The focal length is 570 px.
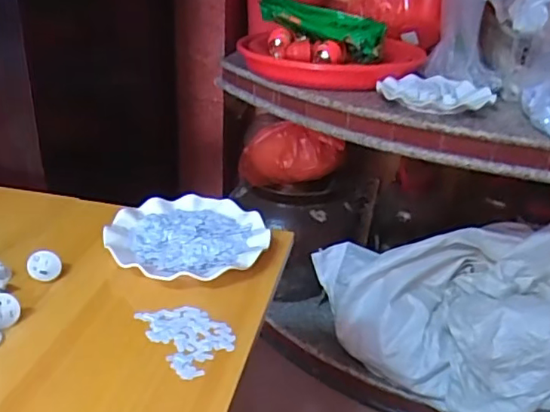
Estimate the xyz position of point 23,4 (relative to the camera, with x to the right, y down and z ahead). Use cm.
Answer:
(-45.6, -36.4, 104.0)

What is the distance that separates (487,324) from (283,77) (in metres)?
0.540

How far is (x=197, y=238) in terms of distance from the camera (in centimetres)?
65.2

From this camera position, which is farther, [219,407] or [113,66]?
[113,66]

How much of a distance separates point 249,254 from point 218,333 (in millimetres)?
118

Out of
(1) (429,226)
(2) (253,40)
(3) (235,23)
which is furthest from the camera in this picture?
(1) (429,226)

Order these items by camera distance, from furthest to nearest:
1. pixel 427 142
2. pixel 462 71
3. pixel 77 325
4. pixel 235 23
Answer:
pixel 235 23
pixel 462 71
pixel 427 142
pixel 77 325

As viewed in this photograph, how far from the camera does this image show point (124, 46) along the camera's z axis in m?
1.131

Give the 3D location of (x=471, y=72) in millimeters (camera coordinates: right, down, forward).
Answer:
(344, -234, 1025)

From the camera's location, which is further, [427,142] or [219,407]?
[427,142]

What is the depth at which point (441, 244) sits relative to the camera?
1078mm

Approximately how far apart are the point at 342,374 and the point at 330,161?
441mm

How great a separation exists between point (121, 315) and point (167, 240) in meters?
0.116

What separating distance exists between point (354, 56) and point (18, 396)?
849 millimetres

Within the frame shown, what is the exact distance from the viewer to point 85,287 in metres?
0.590

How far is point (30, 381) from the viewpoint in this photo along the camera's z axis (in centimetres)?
46.1

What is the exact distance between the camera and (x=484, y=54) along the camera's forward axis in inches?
41.27

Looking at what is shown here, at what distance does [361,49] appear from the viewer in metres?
1.070

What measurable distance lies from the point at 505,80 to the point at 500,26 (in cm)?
9.2

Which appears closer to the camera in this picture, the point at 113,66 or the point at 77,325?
the point at 77,325

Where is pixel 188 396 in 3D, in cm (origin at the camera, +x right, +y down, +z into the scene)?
(-7.0, 15.5, 45.8)

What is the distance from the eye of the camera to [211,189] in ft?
4.676

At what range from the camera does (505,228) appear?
1087mm
